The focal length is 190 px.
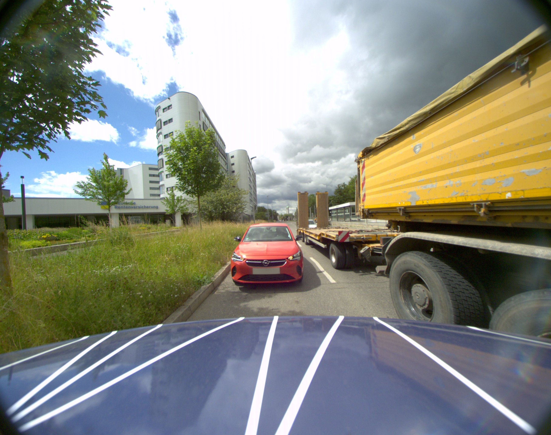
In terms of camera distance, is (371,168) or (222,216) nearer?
(371,168)

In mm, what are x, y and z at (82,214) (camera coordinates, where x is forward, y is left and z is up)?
(33717, 33877, 836)

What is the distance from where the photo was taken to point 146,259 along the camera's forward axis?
5741 mm

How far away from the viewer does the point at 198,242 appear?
731 cm

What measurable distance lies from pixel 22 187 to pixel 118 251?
23.4 metres

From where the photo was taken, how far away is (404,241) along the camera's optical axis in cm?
289

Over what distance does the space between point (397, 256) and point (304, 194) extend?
11.8 meters

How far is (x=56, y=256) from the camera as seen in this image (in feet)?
19.4

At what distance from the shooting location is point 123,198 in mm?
16806

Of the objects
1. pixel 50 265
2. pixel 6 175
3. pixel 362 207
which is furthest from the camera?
pixel 6 175

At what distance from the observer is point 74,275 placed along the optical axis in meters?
4.58

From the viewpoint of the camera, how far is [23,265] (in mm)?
4967

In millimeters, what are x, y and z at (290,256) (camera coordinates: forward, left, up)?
(4313, -312, -825)

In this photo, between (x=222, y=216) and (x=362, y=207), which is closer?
(x=362, y=207)

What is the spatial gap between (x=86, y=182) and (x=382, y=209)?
21.6 m

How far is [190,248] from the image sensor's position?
6.61 m

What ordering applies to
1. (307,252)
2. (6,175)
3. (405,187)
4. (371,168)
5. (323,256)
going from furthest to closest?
(6,175), (307,252), (323,256), (371,168), (405,187)

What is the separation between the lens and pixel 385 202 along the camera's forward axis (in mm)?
2728

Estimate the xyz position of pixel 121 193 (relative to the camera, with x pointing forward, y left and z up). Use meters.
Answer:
(16.62, 13.35, 2.22)

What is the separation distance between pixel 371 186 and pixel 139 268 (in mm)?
5515

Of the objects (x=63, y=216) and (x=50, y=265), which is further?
(x=63, y=216)

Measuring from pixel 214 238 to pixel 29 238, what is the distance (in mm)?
11697

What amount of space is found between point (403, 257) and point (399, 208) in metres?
0.78
